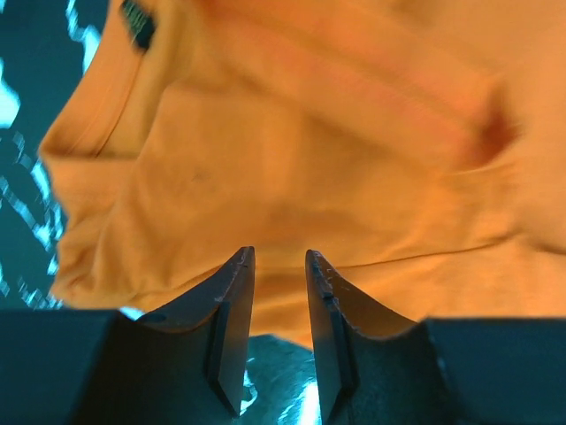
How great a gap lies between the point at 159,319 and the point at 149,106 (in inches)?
5.05

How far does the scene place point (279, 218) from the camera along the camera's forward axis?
17.2 centimetres

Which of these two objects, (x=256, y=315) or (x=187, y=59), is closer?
(x=187, y=59)

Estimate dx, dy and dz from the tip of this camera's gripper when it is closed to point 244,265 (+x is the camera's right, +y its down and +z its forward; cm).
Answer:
(-1.2, -0.2, -2.8)

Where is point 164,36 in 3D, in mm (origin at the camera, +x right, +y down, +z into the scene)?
(-56, -84, 160)

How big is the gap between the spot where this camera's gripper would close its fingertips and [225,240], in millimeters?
36

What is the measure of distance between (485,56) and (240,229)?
13.7cm

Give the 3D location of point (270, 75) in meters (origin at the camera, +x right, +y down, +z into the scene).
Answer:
(-0.007, -0.065, 0.159)

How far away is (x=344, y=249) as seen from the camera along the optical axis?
0.168 metres

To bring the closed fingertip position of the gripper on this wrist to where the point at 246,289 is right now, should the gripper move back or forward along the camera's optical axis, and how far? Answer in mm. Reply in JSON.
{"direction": "back", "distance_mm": 40}

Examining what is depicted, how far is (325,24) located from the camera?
0.152 m

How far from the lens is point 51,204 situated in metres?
0.186

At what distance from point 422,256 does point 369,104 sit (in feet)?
0.252

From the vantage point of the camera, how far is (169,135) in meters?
0.165

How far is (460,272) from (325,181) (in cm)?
8.4

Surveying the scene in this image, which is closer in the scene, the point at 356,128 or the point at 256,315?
the point at 356,128

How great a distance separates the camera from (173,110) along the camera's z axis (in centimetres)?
16.2

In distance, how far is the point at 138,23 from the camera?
159 millimetres

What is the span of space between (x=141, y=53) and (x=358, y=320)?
157 millimetres

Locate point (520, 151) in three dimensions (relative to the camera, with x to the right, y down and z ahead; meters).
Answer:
(0.111, -0.030, 0.161)

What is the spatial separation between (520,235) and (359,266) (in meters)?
0.082

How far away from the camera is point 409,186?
0.547 ft

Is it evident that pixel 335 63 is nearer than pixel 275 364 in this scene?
Yes

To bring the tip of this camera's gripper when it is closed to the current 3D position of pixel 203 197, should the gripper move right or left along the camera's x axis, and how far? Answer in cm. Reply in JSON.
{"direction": "left", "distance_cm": 3.8}

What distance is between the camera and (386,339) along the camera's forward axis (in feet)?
0.138
